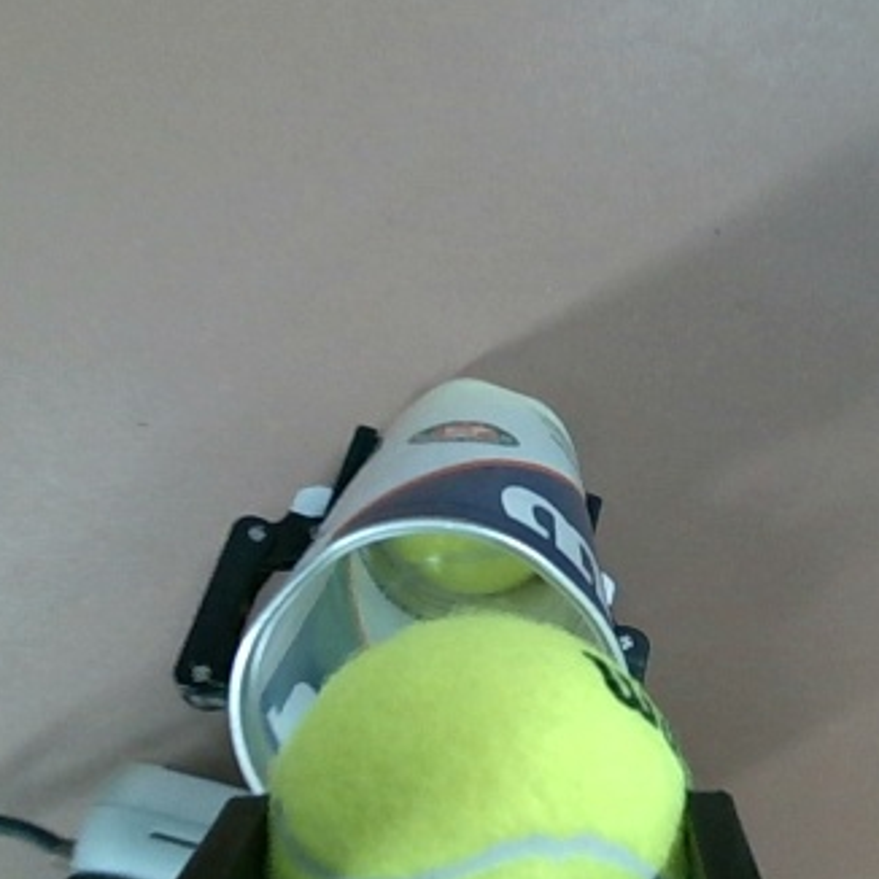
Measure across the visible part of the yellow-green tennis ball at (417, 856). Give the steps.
Physical size: about 5.4 cm
Edge pixels: (270, 856), (683, 856)
Apparent size = 683 - 270 = 413 px
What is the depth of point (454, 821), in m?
0.13
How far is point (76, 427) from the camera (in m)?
0.39
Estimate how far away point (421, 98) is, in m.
0.37
